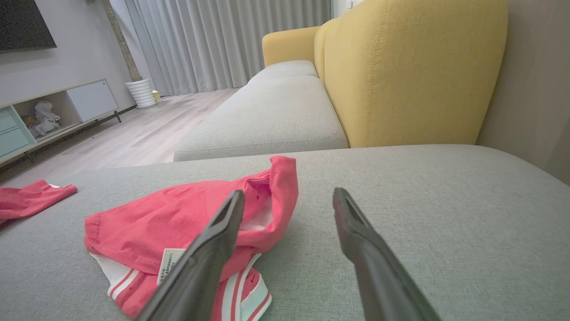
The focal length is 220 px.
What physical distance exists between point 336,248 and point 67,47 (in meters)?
3.573

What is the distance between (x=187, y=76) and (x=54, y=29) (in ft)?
5.671

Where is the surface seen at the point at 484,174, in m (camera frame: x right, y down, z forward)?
(0.312, -0.006, 0.334)

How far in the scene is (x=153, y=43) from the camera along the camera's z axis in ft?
11.315

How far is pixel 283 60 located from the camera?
2.645m

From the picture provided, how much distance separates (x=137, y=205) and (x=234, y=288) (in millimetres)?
223

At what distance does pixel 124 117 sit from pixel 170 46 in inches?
58.97

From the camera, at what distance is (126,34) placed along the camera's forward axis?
3139 millimetres

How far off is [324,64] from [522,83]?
1128 mm

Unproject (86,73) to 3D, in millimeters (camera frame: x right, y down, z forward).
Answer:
(-2389, -1261, 2517)

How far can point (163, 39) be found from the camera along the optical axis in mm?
3410

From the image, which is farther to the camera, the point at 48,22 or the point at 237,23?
the point at 237,23

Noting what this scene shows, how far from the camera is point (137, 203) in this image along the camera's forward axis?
32.6 cm

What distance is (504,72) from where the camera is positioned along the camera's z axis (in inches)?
18.03

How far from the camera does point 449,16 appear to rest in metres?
0.414

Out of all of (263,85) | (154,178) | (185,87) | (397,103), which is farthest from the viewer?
(185,87)

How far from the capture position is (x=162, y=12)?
322.7 cm

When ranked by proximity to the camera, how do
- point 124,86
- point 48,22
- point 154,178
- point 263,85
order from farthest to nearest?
point 124,86 → point 48,22 → point 263,85 → point 154,178

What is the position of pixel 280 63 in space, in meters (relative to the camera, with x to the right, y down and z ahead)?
(-0.061, -1.371, 2.590)

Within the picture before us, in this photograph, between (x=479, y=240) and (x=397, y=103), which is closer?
(x=479, y=240)

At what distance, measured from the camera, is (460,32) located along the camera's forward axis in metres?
0.423

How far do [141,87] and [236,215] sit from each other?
383.4 centimetres

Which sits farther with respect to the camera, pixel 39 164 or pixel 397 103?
pixel 39 164
